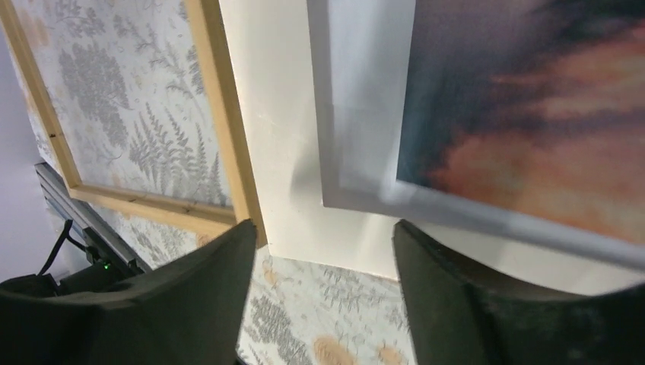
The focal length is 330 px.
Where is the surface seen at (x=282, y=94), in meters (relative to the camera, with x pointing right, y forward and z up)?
(-0.024, 0.181, 0.051)

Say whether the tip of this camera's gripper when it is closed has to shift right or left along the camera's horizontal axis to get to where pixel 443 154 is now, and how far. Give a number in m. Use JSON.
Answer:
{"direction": "right", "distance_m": 0.051}

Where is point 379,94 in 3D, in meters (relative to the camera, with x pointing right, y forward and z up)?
(0.024, 0.147, 0.041)

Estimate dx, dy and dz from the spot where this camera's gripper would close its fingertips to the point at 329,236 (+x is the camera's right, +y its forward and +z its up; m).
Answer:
(0.003, 0.046, -0.012)

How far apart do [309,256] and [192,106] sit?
0.140m

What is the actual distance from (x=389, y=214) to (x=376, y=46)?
7.9 cm

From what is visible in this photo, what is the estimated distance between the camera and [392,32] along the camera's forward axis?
0.443 feet

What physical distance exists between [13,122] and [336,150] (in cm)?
67.2

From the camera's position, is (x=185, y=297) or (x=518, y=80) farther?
(x=518, y=80)

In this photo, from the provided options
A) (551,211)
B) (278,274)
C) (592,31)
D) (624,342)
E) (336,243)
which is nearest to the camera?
(624,342)

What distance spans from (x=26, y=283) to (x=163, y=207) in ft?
0.836

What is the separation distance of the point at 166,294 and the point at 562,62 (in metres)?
0.132

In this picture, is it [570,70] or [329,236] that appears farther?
[329,236]

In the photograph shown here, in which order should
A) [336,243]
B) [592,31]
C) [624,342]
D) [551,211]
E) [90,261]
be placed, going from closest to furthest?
[624,342] < [592,31] < [551,211] < [336,243] < [90,261]

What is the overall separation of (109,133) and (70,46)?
9.5cm

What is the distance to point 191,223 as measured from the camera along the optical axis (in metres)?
0.273

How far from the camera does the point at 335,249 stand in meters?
0.196

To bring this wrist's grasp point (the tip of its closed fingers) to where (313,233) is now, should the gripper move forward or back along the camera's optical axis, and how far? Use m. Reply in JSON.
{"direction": "forward", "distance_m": 0.053}

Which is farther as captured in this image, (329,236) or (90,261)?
(90,261)

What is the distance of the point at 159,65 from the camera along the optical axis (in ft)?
0.822

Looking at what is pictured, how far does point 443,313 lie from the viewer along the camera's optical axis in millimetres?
86

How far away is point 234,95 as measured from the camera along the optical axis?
20.1cm

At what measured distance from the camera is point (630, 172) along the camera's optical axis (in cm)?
10.4

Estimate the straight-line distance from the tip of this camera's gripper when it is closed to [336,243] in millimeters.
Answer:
47

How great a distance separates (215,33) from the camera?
18.8 centimetres

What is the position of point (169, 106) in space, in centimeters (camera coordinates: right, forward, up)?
(-12.5, 26.2, 6.4)

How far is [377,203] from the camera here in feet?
0.548
